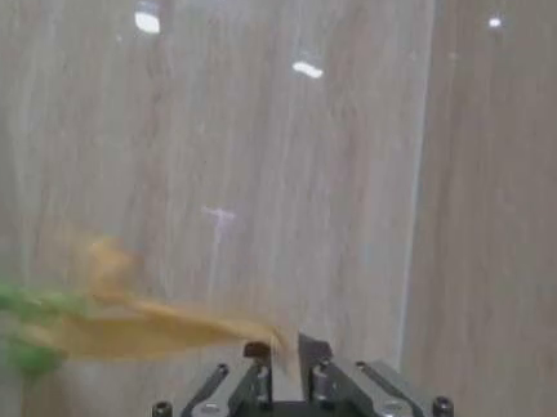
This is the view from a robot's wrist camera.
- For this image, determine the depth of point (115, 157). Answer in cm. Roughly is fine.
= 46
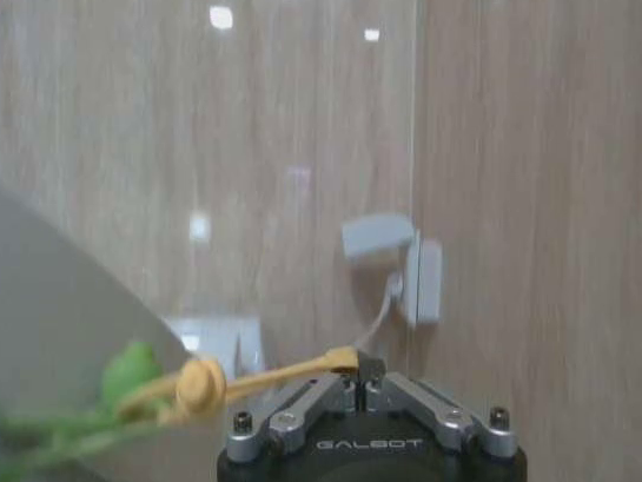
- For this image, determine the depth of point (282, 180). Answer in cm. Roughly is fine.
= 62
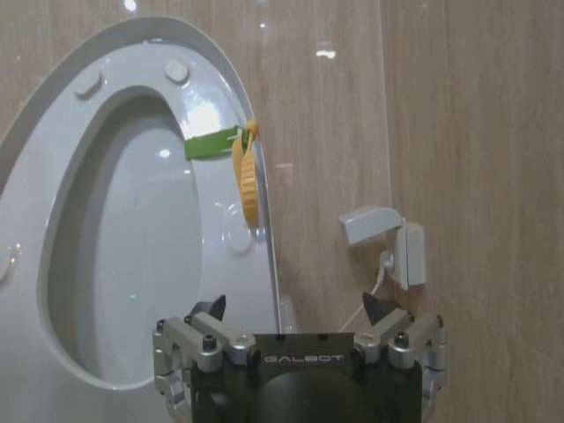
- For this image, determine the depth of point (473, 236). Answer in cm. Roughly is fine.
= 41
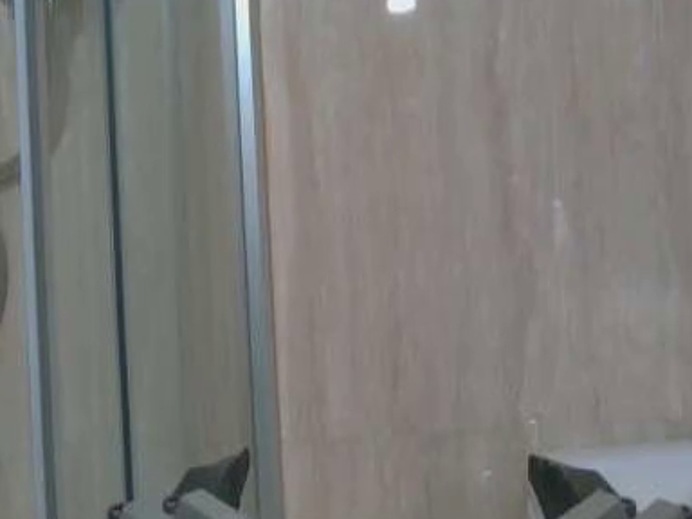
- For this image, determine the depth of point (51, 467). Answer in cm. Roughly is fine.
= 39
